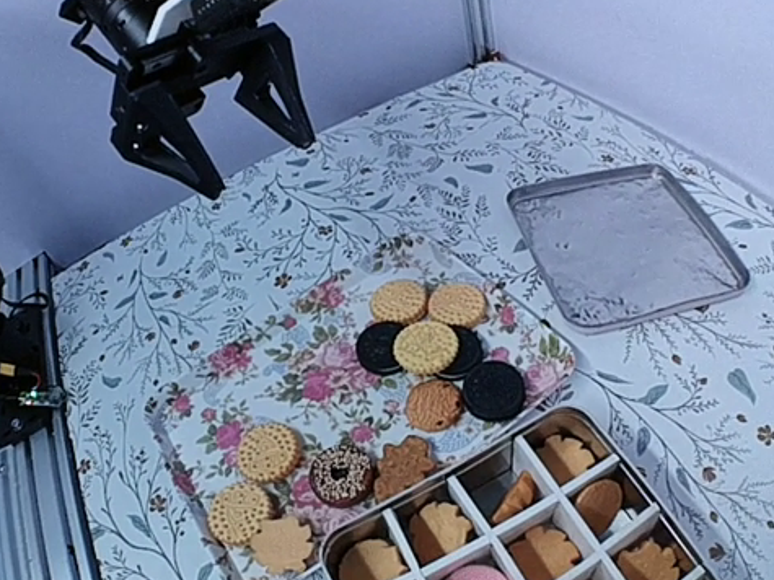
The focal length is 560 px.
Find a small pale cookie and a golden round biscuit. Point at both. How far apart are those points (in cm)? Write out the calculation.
Small pale cookie: pixel (426, 346), depth ≈ 40.7 cm
Golden round biscuit: pixel (271, 448), depth ≈ 39.8 cm
Offset across the image ≈ 13.6 cm
Depth offset = 40.7 - 39.8 = 0.9 cm
Straight-line distance = √(offset across the image² + depth offset²) = √(13.6² + 0.9²) = 13.6 cm
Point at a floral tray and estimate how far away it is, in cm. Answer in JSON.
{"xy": [292, 373], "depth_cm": 45.0}
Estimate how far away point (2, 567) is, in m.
0.396
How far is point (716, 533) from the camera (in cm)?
28.6
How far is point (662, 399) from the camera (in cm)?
35.4
